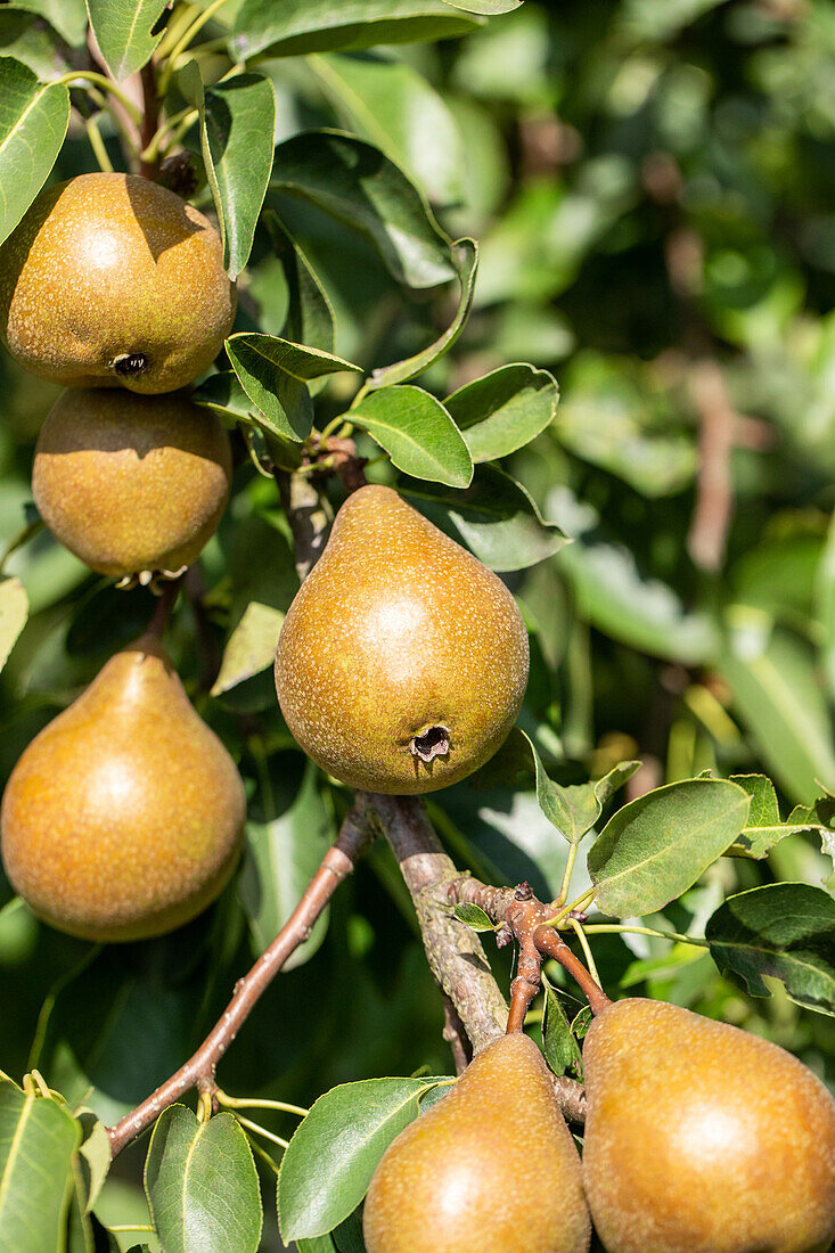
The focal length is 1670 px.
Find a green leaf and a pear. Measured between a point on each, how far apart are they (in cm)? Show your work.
Green leaf: pixel (236, 157), depth ≈ 45.5 cm
Pear: pixel (399, 652), depth ≈ 42.2 cm
Offset across the image ≈ 14.1 cm
Depth offset = 45.5 − 42.2 = 3.3 cm
Distance = √(offset across the image² + depth offset²) = √(14.1² + 3.3²) = 14.5 cm
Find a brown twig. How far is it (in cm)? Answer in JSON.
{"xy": [248, 988], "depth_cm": 46.1}
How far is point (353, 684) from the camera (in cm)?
42.2
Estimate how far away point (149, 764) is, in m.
0.50
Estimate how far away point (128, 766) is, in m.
0.50
